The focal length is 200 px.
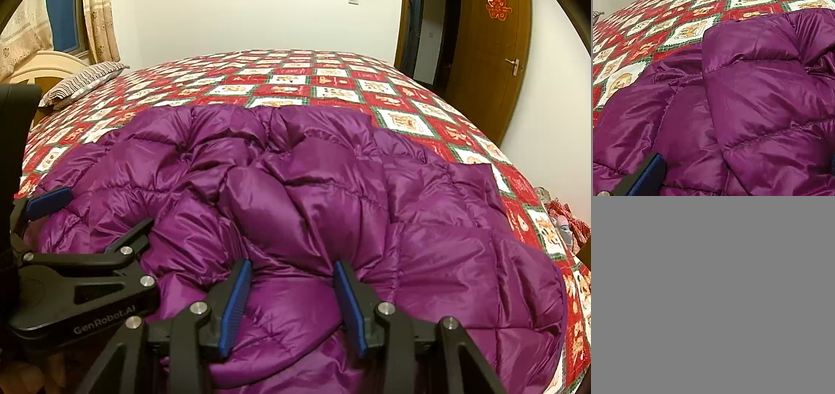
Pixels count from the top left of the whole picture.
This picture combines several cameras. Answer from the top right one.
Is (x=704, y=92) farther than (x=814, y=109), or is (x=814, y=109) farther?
(x=704, y=92)

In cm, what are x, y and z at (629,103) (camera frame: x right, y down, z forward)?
(-7.0, 0.4, 15.5)

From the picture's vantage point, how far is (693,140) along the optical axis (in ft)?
0.389

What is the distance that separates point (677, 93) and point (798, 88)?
95 mm

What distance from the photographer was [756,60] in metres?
0.128

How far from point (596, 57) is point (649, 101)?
0.440 metres

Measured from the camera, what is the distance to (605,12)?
1.864m

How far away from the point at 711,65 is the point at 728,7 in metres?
0.244

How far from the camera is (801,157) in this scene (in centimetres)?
8.8

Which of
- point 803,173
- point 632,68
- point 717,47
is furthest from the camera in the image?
point 632,68

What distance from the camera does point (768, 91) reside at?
110 mm

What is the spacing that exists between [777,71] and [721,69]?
0.037 meters

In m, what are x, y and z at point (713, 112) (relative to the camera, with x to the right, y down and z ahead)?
(-0.001, 0.009, 0.119)

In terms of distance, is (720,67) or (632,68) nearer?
(720,67)

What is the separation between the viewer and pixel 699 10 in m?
0.383

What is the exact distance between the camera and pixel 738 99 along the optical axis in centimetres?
11.4

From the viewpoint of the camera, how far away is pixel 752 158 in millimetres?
94

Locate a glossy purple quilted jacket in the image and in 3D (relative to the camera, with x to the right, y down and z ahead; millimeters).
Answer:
(777, 118), at (33, 11, 101)
